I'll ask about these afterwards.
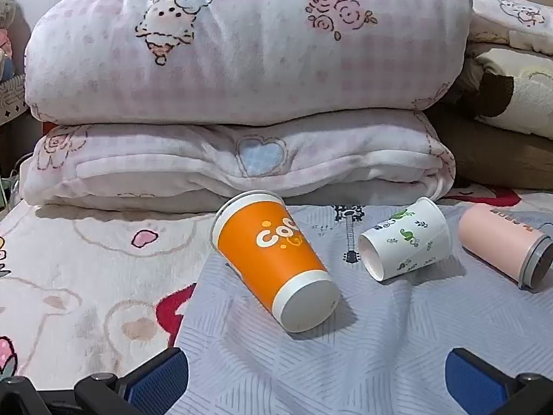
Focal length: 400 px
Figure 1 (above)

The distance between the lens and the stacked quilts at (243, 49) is 44 centimeters.
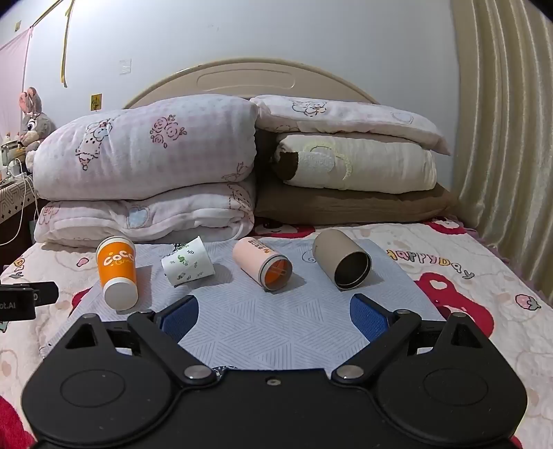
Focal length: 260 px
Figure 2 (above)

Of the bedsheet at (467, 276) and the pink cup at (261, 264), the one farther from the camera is the bedsheet.
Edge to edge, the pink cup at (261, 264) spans 6 centimeters.
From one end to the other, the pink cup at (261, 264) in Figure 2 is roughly 12 centimeters.
